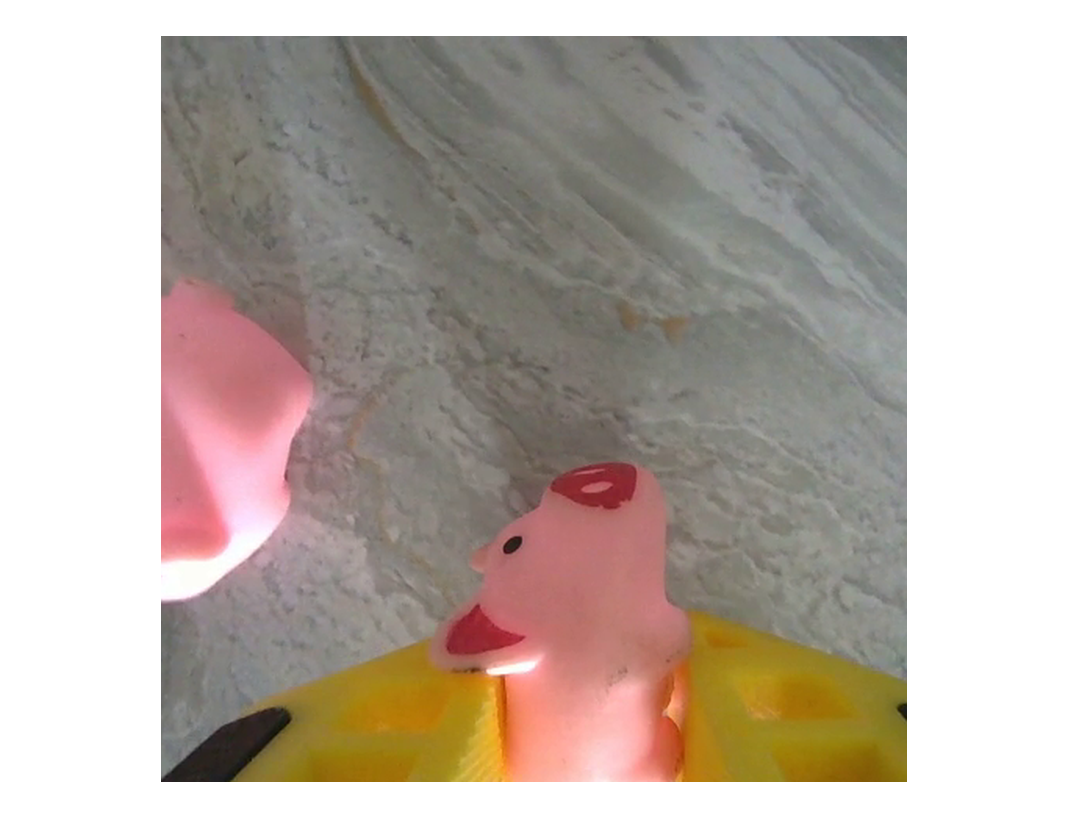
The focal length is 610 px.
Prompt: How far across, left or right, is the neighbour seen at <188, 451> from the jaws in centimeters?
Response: 5.5 left

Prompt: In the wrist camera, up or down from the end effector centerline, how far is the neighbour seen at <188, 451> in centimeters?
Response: 3.2 up

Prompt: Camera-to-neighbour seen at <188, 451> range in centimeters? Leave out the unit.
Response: 8.2

